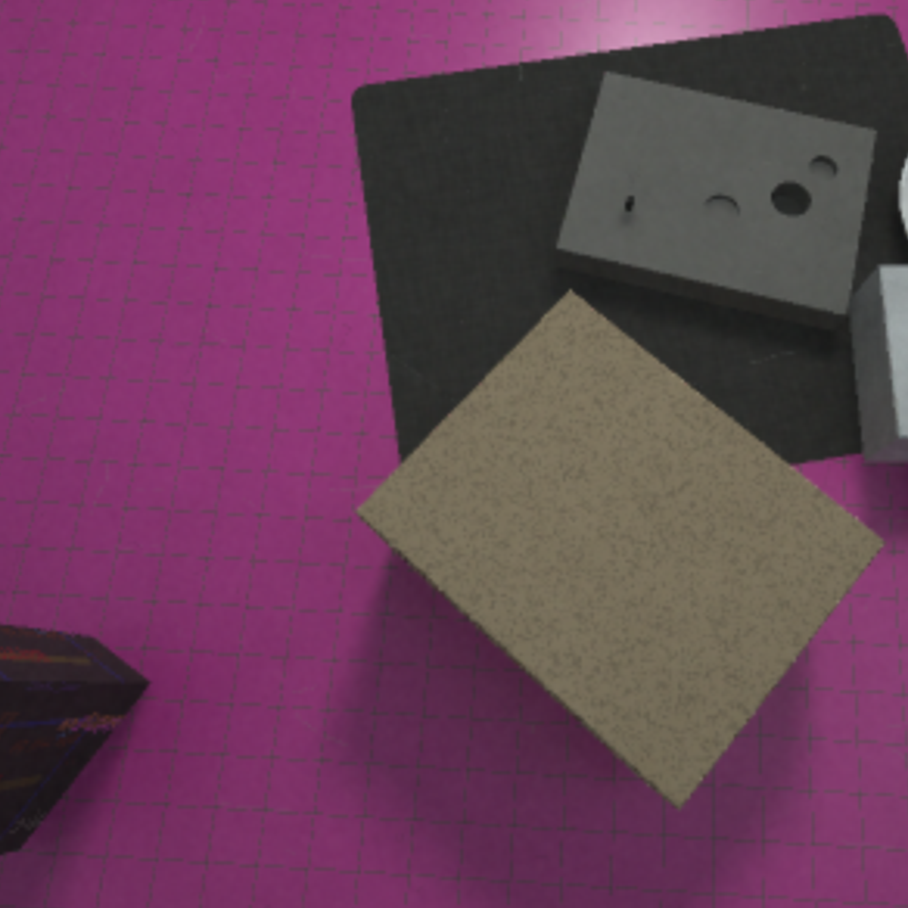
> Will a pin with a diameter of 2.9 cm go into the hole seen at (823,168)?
no
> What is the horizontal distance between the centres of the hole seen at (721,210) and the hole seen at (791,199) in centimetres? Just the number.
4.0
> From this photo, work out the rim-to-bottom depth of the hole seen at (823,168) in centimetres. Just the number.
0.5
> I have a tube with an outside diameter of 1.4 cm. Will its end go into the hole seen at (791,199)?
yes
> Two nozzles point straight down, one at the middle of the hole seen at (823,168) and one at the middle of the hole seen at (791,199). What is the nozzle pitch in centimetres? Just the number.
2.8
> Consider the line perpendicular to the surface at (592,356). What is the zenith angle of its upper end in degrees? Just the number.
0
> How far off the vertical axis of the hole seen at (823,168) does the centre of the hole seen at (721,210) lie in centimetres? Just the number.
6.5
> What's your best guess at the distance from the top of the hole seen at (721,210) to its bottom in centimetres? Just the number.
0.3
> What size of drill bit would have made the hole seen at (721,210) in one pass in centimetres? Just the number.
2.0
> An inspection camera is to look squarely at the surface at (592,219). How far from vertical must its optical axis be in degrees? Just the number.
0
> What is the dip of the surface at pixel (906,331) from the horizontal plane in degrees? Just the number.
1
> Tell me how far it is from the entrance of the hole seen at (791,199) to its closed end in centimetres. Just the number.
1.3
